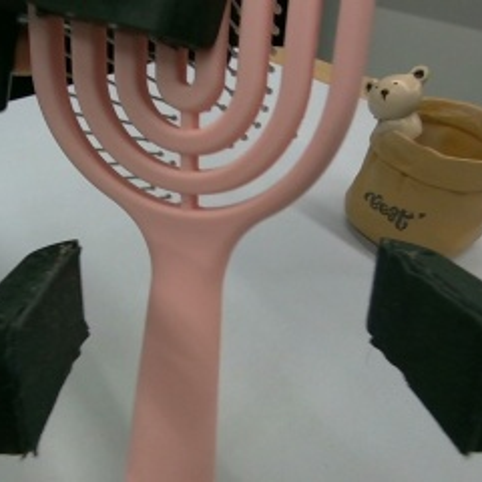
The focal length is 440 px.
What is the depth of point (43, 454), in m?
0.192
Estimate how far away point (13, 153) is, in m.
0.402
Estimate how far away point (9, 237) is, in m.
0.308
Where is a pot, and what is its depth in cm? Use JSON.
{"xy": [438, 181], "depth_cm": 22.8}
